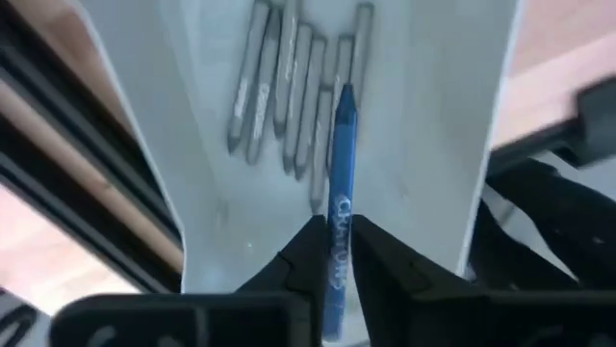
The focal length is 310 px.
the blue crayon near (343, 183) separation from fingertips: 2.2 centimetres.
